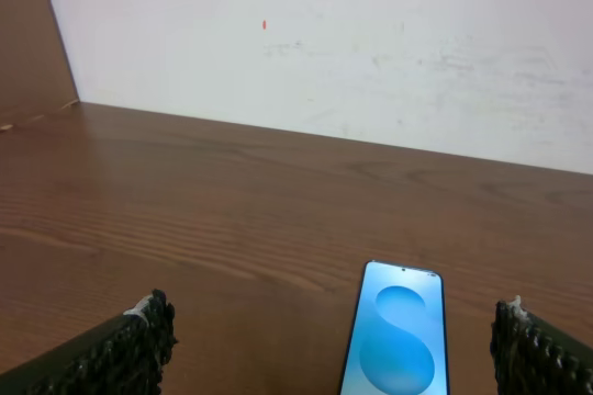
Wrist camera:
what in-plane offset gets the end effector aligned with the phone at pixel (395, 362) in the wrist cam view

right: 44 mm, down: 152 mm

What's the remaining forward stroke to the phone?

roughly 111 mm

